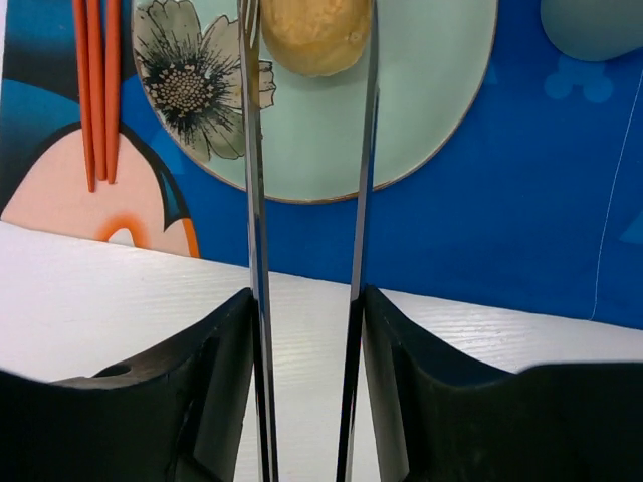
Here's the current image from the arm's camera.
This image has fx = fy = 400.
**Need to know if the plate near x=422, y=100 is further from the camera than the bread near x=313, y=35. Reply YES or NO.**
YES.

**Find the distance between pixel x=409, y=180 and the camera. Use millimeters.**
Approx. 231 mm.

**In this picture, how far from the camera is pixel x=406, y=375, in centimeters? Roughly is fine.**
Approx. 7 cm.

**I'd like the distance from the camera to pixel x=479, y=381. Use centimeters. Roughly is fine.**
Approx. 6 cm.

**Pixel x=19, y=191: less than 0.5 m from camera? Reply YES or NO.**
YES.

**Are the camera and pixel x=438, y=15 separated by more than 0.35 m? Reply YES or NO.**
NO.

